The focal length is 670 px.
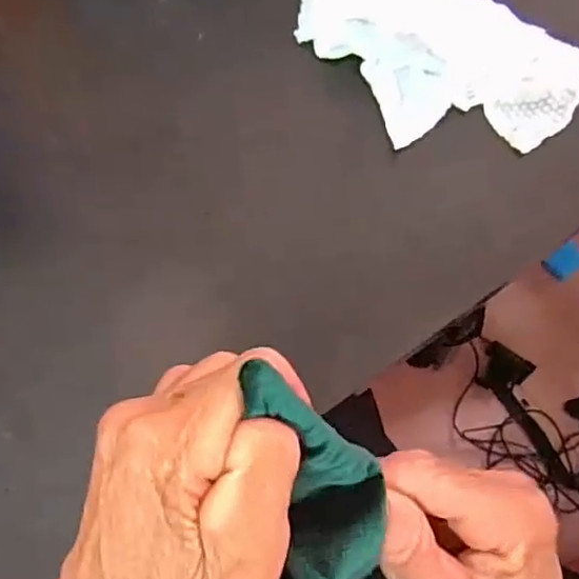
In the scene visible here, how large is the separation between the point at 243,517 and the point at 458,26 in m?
0.274

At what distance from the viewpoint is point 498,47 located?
13.37 inches

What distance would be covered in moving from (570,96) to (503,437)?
766 mm

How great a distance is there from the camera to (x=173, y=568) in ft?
0.568

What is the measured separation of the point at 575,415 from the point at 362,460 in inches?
35.58

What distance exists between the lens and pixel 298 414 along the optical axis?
19.8 cm

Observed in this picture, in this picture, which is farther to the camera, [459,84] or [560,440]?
[560,440]

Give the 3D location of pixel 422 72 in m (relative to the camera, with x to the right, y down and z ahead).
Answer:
(0.068, -0.110, 0.343)

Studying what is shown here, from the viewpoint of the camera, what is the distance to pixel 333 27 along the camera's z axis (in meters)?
0.352

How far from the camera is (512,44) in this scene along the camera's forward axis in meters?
0.341

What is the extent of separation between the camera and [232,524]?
6.93 inches

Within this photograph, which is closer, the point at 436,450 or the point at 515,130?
the point at 515,130

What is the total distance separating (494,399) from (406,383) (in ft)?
0.458

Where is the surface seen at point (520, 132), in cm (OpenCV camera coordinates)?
(11.5, -7.8, 33.1)

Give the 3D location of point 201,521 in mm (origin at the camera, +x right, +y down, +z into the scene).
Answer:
(-23, 62, 177)

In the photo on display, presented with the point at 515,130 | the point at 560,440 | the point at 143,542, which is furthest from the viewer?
the point at 560,440

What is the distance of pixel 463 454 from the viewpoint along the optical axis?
3.309 feet

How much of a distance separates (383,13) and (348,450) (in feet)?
0.777

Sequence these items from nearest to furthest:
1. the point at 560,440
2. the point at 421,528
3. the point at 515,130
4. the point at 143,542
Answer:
1. the point at 143,542
2. the point at 421,528
3. the point at 515,130
4. the point at 560,440

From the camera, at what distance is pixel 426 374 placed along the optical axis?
1039mm

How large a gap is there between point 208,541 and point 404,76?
25.5cm

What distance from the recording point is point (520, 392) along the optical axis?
1035 mm

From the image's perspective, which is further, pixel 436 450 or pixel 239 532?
pixel 436 450
